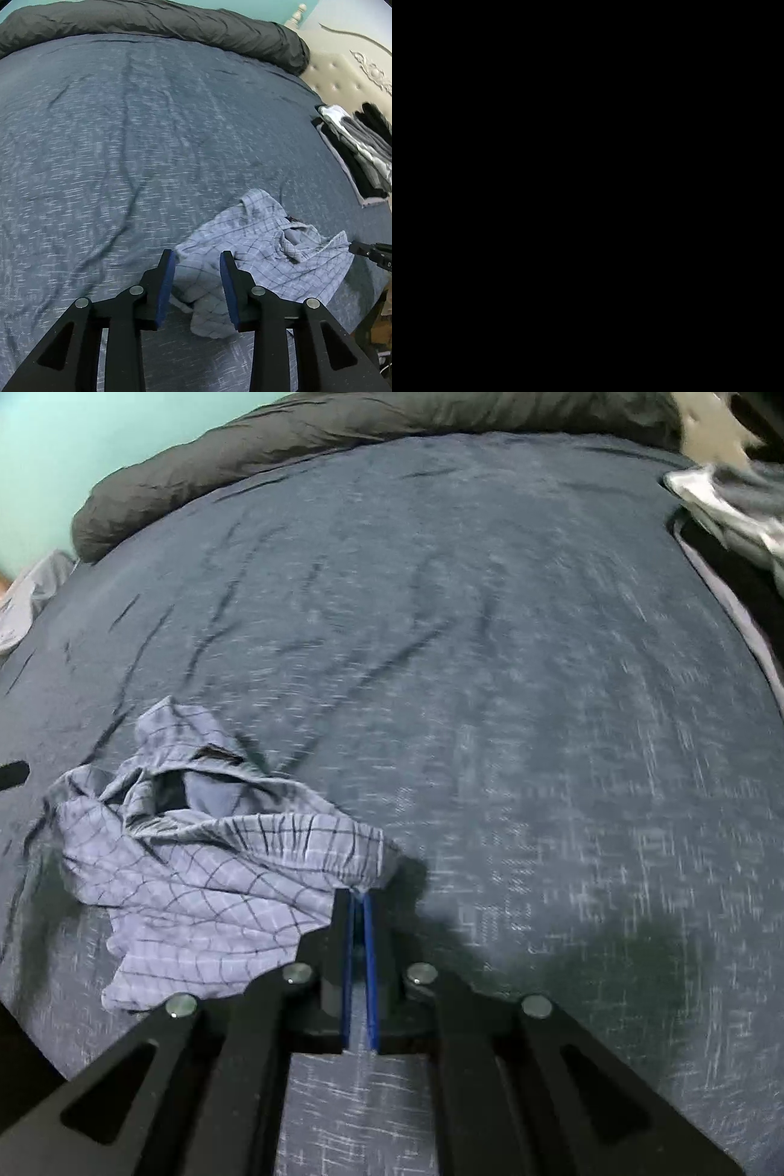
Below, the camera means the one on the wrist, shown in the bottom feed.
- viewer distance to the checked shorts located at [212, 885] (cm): 14.7
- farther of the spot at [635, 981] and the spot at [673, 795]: spot at [673, 795]
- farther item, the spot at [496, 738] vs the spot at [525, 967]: spot at [496, 738]
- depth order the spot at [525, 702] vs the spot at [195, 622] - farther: spot at [195, 622]
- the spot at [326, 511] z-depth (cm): 41.2
